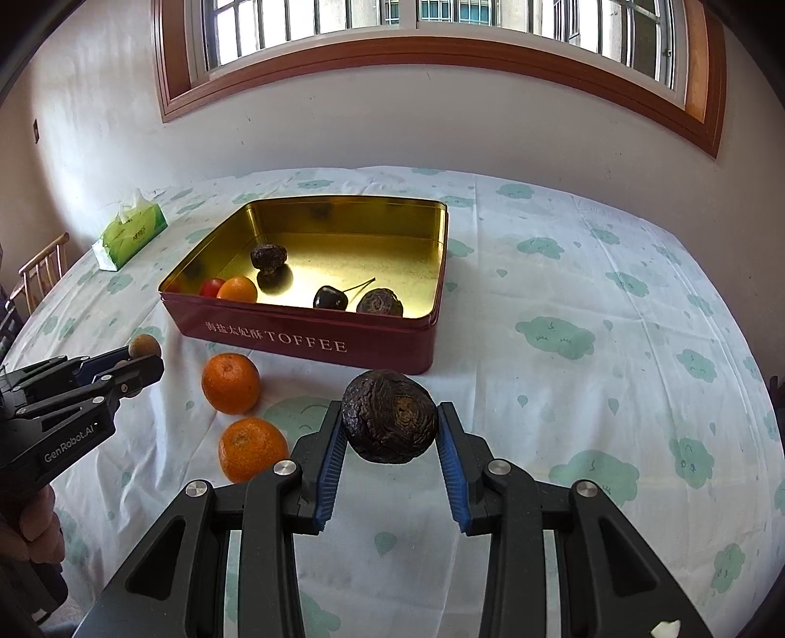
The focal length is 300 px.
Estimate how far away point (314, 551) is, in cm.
12.5
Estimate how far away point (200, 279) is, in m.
0.26
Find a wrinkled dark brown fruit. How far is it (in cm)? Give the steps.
Position in the image: (391, 421)
Edge pixels: (342, 416), (437, 416)
Size in pixels = 437 - 342 = 95 px
Actual size ≈ 3.5 cm
Depth = focal length · actual size / size in pixels = 300 · 3.5 / 95 = 11.1 cm
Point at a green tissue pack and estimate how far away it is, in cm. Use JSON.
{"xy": [143, 226], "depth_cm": 35.8}
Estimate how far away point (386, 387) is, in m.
0.11
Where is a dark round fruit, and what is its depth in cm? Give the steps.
Position in the image: (380, 300)
Edge pixels: (360, 299), (401, 303)
Size in pixels = √((401 - 360)² + (303 - 299)²) = 41 px
Actual size ≈ 3.0 cm
Depth = focal length · actual size / size in pixels = 300 · 3.0 / 41 = 22.0 cm
